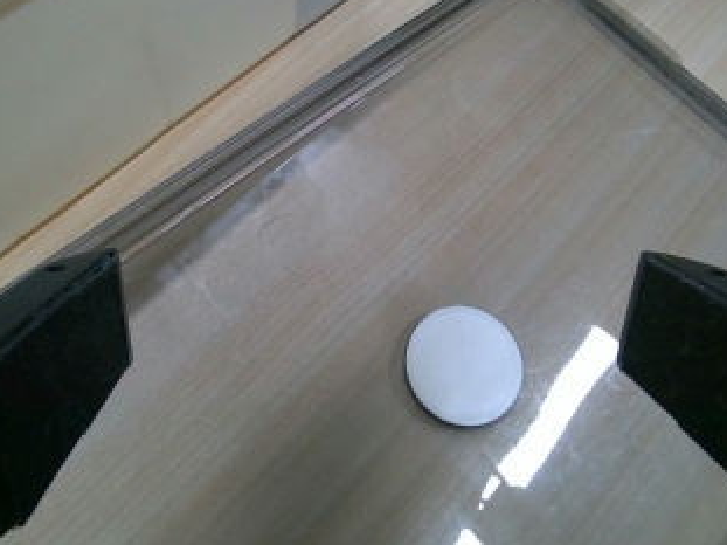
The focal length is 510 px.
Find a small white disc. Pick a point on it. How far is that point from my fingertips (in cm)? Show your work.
Where the fingertips would meet: at (384, 275), depth ≈ 11.2 cm
Small white disc: at (464, 366), depth ≈ 15.0 cm
Ahead = object depth − fingertip depth = 15.0 − 11.2 = 3.8 cm
Right of the fingertips ≈ 2.7 cm
Down from the fingertips ≈ 2.7 cm
Total distance = √(ahead² + right² + down²) = √(3.8² + 2.7² + 2.7²) = 5.4 cm
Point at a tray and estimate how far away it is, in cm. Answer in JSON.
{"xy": [662, 92], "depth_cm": 19.8}
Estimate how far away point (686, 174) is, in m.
0.187
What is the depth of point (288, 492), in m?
0.140
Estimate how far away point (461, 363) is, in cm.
15.0
